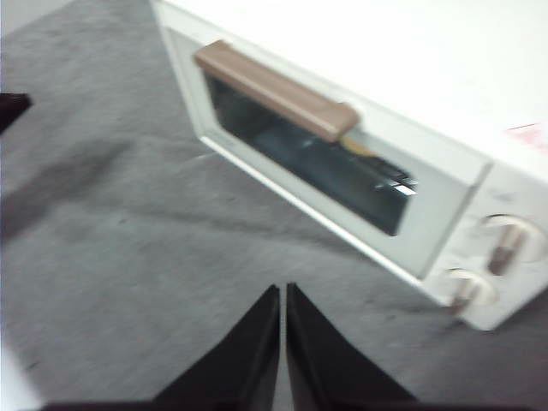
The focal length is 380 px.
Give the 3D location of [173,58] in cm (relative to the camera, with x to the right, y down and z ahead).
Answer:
(-10.6, -14.4, 38.3)

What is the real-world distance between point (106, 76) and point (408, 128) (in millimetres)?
532

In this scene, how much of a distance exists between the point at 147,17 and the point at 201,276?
52.6 centimetres

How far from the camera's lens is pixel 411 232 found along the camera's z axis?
30.3 cm

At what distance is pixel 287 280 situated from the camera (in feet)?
1.278

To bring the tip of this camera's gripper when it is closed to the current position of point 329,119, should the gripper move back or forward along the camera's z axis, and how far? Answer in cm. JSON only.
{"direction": "forward", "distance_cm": 11.9}

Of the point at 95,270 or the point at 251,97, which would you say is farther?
the point at 95,270

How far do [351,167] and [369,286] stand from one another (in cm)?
13.7

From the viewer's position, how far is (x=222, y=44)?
303 mm

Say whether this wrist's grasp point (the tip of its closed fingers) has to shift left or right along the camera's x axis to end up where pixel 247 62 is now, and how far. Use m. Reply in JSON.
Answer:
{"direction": "left", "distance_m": 0.026}

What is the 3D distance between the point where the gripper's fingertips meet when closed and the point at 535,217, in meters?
0.161

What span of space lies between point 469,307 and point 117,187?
1.312 ft

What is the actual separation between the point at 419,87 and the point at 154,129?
391 millimetres

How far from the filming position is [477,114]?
0.216 metres

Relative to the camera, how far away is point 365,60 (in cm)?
25.1

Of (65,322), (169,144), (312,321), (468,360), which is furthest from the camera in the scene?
(169,144)

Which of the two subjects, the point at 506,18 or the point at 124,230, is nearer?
the point at 506,18

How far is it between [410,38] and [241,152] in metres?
0.225

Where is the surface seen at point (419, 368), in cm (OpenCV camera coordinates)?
(11.9, 14.2, 33.5)

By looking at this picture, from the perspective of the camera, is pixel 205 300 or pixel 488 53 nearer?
pixel 488 53

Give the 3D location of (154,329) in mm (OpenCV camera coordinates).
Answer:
(-121, 120, 371)

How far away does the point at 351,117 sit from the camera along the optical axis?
24.5 centimetres

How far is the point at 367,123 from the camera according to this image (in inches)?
9.87

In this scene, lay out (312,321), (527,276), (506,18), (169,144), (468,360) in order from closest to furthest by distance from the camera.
(312,321)
(527,276)
(506,18)
(468,360)
(169,144)

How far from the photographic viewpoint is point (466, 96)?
22.4 cm

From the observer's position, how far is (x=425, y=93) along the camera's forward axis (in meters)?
0.229

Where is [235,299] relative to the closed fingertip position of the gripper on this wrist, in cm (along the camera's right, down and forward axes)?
(-4.6, 6.5, 25.9)
